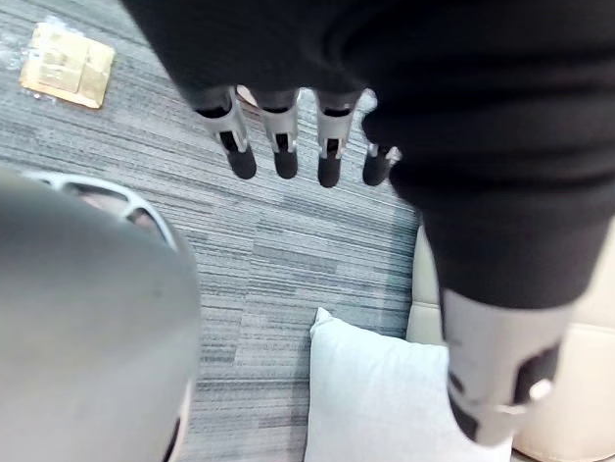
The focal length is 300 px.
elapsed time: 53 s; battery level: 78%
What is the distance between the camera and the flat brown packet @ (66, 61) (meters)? 0.471
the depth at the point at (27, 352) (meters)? 0.096
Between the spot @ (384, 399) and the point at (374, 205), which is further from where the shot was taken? point at (374, 205)
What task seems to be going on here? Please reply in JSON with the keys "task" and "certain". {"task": "a robot hand is held above a carpeted floor, perhaps to pick something up", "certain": false}
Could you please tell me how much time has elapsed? The elapsed time is 53 seconds.
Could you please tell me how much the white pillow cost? Can't tell from the photo.
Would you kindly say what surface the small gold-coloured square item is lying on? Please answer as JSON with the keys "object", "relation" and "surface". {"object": "small gold-coloured square item", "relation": "on", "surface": "grey striped floor"}
